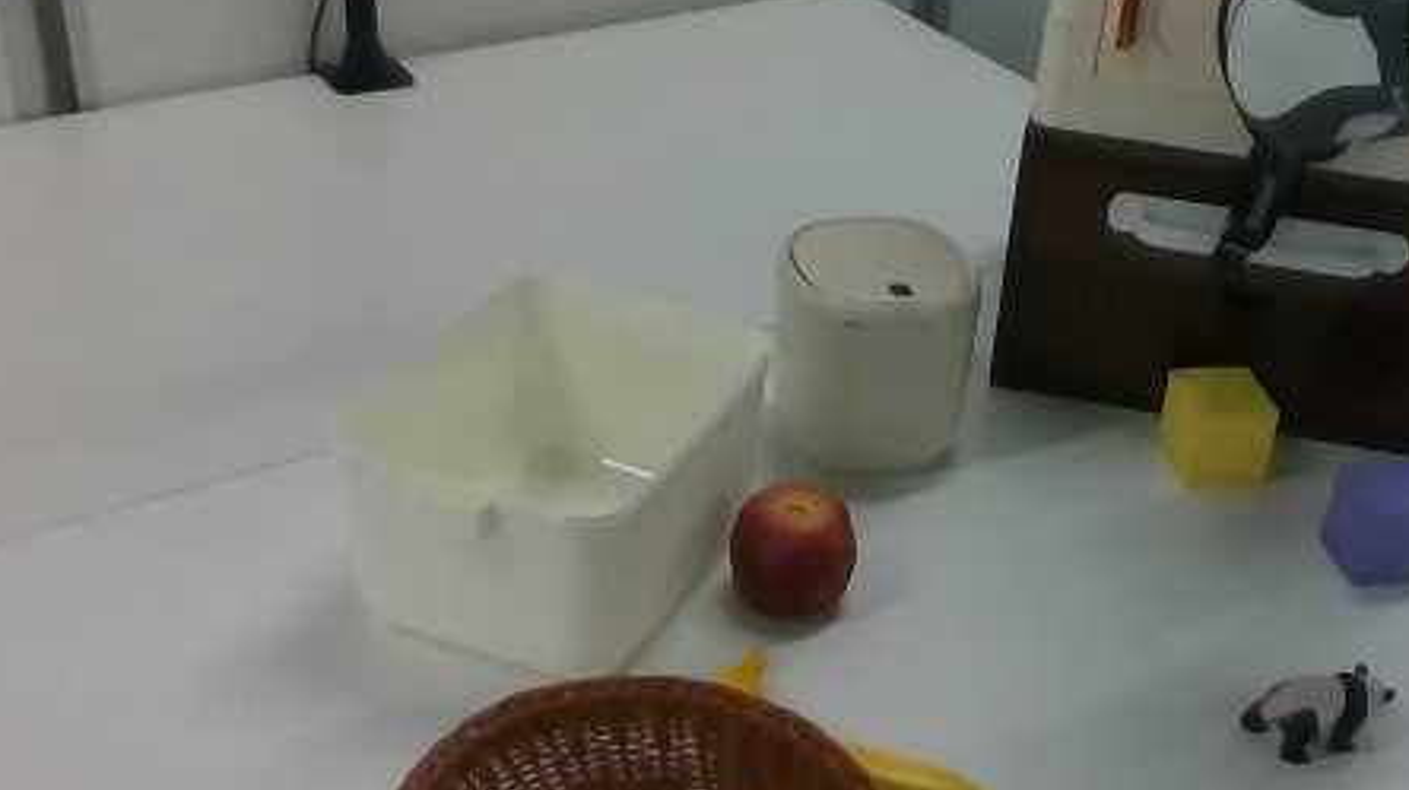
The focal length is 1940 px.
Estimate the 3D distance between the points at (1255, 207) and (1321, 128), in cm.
22.1
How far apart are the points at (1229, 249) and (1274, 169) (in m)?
0.097
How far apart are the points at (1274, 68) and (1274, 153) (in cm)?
21.2
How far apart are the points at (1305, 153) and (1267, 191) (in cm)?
3.6
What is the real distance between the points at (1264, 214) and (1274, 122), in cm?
20.4
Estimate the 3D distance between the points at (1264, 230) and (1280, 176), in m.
0.035
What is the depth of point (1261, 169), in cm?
120.9
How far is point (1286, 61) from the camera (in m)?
0.983
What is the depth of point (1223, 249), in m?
1.306
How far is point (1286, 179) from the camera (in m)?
1.206
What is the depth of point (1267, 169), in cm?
120.7
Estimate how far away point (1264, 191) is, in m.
1.212
